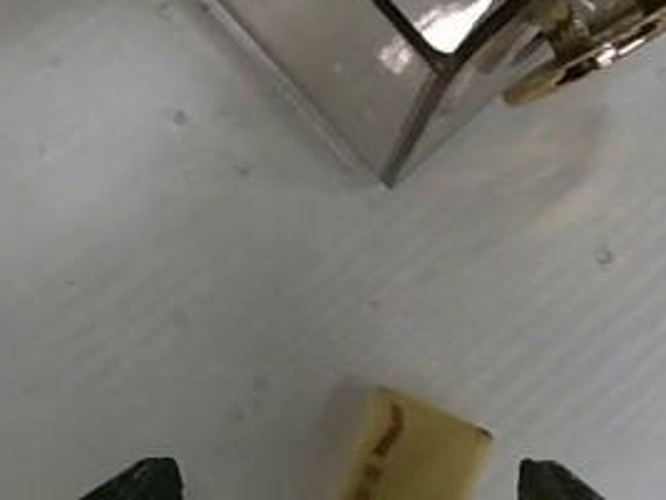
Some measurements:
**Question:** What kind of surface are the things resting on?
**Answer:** They are on a pale grey or whitish flat surface with faint streaks and small specks.

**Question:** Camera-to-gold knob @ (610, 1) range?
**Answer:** It's 15.0 centimetres away.

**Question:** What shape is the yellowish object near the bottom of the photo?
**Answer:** It is a rectangular block.

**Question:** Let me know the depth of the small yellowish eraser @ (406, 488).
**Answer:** I'd estimate 15.9 centimetres.

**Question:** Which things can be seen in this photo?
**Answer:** There is a yellowish block with brown marks, the corner of a clear container with dark edges, a gold-coloured metal piece and two dark gripper tips.

